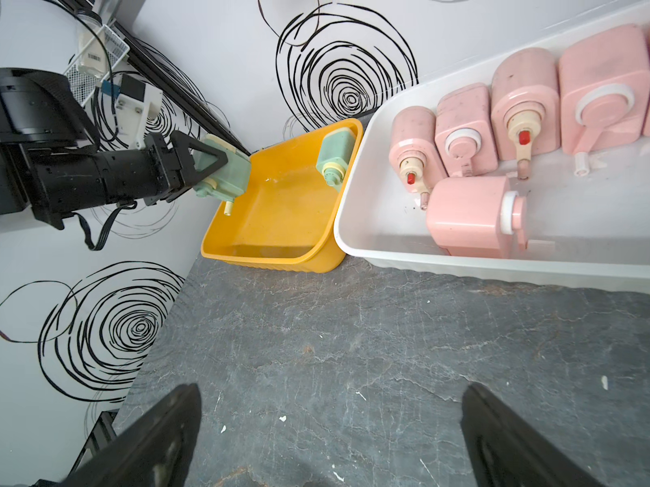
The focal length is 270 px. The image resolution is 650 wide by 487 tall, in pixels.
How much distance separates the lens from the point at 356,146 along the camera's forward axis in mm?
395

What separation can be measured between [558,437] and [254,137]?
33.54 inches

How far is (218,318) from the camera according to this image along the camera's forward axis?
539mm

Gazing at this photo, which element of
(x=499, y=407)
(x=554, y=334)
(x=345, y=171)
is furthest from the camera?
(x=345, y=171)

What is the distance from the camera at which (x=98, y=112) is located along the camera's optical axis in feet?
2.090

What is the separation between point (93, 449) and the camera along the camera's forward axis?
59.5 cm

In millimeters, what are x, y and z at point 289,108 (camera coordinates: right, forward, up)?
(-88, 680, 315)

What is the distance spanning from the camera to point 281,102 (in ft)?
2.211

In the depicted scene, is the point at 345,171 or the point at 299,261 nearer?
the point at 299,261

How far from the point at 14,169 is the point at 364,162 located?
0.371 metres

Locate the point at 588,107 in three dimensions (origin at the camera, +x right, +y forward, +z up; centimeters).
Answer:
(22.4, 22.6, 10.8)

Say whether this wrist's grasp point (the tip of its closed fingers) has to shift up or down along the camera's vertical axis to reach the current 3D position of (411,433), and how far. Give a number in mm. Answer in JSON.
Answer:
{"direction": "down", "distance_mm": 119}

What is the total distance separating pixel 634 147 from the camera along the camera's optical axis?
0.247 meters

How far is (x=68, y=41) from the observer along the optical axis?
584 millimetres

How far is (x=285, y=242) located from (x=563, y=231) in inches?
15.57

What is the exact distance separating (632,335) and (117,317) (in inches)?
34.52

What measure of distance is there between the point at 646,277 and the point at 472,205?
0.112 m

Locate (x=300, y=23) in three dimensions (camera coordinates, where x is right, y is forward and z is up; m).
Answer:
(-0.046, 0.502, 0.381)

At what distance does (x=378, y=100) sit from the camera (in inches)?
22.30

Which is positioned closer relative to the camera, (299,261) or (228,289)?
(299,261)

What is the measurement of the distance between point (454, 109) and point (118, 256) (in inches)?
30.01

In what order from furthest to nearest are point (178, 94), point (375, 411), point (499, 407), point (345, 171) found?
point (178, 94), point (345, 171), point (375, 411), point (499, 407)

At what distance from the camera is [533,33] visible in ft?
1.256

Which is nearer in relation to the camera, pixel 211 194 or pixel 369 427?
pixel 369 427

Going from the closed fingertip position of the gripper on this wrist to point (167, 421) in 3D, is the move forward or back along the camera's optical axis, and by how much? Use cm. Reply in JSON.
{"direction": "back", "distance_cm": 1.7}

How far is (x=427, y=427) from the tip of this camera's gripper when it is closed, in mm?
214

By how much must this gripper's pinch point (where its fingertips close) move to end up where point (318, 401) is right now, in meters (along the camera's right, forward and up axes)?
(-0.010, 0.236, -0.129)
